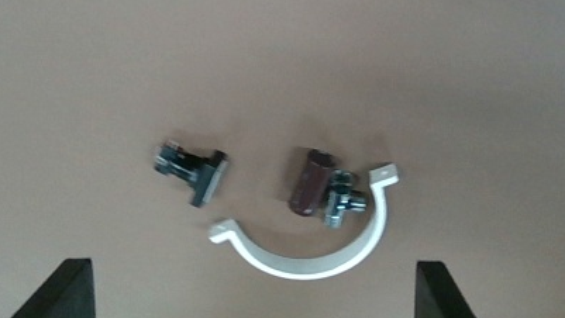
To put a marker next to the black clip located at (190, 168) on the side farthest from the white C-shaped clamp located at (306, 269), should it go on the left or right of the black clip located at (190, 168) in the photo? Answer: Left.
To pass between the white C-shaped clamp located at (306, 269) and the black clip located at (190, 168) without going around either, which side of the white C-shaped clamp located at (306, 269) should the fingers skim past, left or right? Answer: Left.
